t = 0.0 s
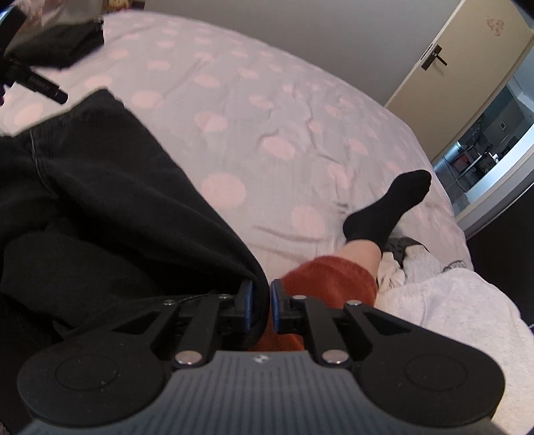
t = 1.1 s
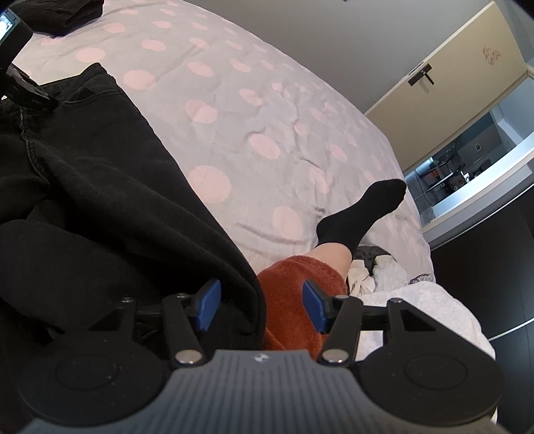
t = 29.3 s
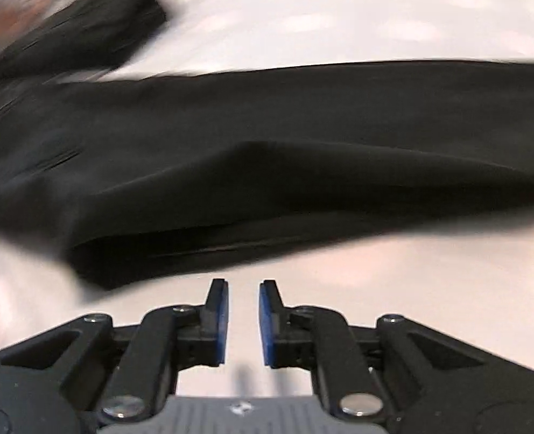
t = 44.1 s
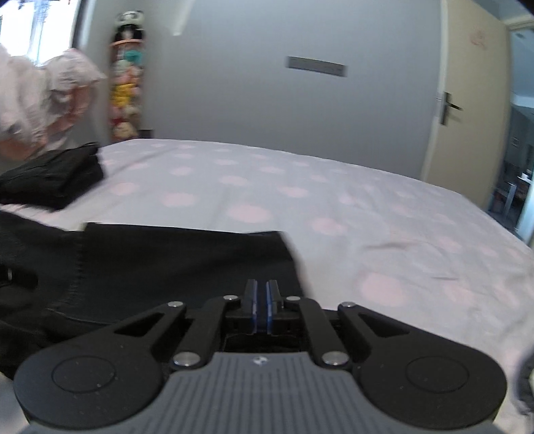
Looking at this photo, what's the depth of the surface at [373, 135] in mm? Around 1587 mm.
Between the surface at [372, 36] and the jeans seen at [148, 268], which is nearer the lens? The jeans seen at [148, 268], by the look of it.
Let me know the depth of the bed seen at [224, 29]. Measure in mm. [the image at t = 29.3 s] Around 505 mm.
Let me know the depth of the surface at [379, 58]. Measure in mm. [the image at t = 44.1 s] Close to 1374 mm.
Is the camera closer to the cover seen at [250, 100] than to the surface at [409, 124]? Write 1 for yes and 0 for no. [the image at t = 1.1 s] 1
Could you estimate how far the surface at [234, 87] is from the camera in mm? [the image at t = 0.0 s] Maybe 545 mm.
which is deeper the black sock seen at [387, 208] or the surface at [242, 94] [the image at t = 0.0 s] The surface at [242, 94], I'd say.
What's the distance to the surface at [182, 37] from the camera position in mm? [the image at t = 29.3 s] The camera is 512 mm from the surface at [182, 37].
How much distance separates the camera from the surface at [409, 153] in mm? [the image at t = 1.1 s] 1917 mm.
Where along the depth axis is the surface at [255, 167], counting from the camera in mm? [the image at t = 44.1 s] Roughly 724 mm.
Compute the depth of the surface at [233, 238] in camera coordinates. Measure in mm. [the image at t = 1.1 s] Somewhere near 330 mm.
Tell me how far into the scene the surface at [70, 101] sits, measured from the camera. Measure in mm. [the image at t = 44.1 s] 1088 mm from the camera.
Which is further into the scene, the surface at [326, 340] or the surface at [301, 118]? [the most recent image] The more distant is the surface at [301, 118].
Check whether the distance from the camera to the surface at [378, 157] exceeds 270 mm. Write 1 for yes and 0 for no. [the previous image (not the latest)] 0
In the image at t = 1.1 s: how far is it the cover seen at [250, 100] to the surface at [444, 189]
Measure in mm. About 3962 mm, straight-line.
